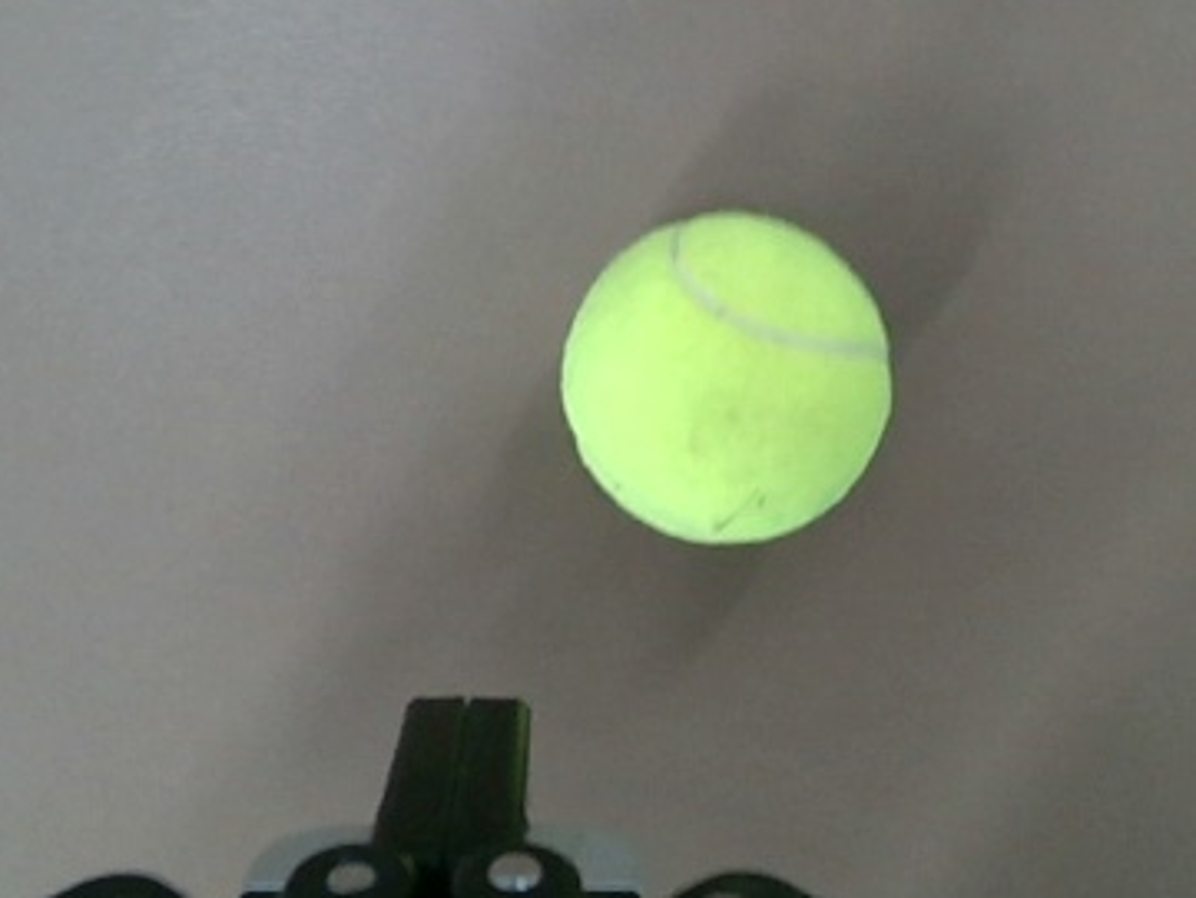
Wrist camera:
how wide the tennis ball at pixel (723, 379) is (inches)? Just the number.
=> 2.4
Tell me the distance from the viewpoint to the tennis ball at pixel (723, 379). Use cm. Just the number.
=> 22.4
